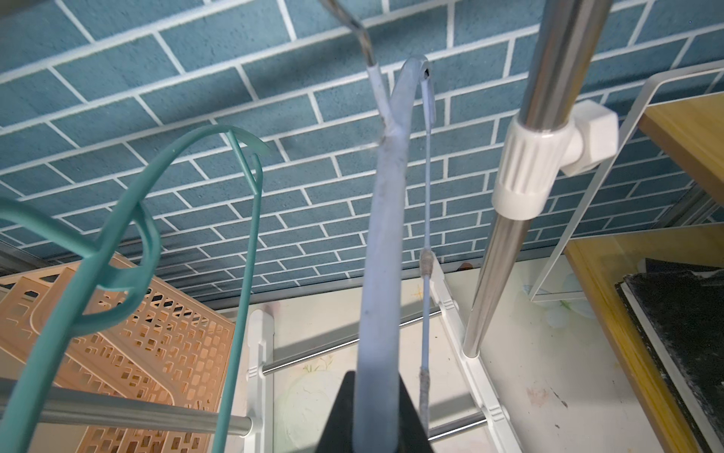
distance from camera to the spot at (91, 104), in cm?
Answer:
28.6 centimetres
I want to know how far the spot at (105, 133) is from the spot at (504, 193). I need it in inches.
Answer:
17.3 inches
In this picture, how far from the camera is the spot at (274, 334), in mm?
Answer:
543 millimetres
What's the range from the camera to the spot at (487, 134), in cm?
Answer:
34.0 centimetres
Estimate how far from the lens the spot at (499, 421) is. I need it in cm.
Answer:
35.2 centimetres
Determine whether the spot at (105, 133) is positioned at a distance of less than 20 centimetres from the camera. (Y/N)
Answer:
N
